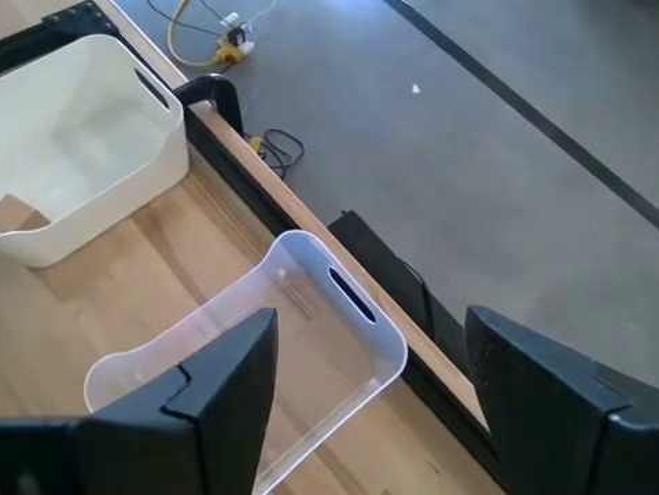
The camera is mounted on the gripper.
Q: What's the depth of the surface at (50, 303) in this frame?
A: 395 millimeters.
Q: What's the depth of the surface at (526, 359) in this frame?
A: 77 millimeters.
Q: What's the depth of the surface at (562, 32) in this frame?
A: 2005 millimeters.
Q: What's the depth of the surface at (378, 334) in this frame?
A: 384 millimeters.
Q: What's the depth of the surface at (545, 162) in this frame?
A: 1675 millimeters.
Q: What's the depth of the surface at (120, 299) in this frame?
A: 403 millimeters.
